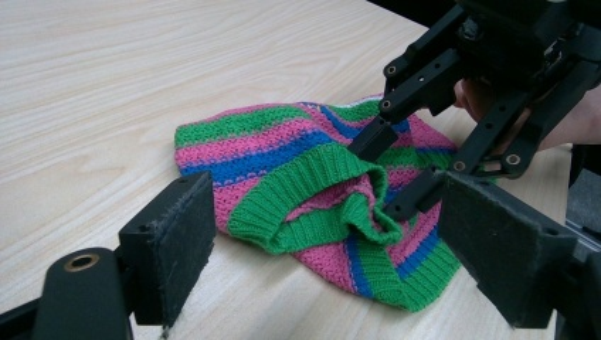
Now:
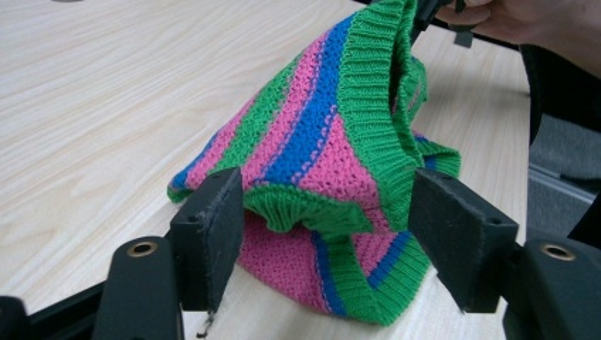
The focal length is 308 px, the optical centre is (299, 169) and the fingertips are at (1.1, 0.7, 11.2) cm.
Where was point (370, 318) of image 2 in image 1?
[396, 300]
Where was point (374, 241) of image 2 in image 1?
[404, 238]
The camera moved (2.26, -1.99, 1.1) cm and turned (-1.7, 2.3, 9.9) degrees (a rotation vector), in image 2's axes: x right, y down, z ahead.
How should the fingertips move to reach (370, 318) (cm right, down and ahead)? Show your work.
Same point in image 1: (396, 300)
Lens distortion: small
Without the rotation = (396, 300) rotated by (1.7, -2.3, -9.9) degrees = (401, 271)
Parallax in y = 271 - 318 = -47 px
Pixels from centre = 271 - 169 = 102 px
Depth = (focal length · move down - pixels from centre · move ahead) / parallax = (308 · (-1.99) - 102 · 1.1) / (-47) = (-612.92 - 112.2) / (-47) = -725.12 / (-47) = 15.4 cm
Right of the camera = (x - centre x) · depth / focal length = (370 - 299) · 15.4 / 308 = 3.6 cm
Down from the camera = (y - centre y) · depth / focal length = (318 - 169) · 15.4 / 308 = 7.4 cm
From the fingertips = (right, down, depth) - fingertips = (3.6, 7.4, 15.4) - (1.1, 0.7, 11.2) = (2.5, 6.7, 4.2) cm
Would the fingertips close on that exact spot? no
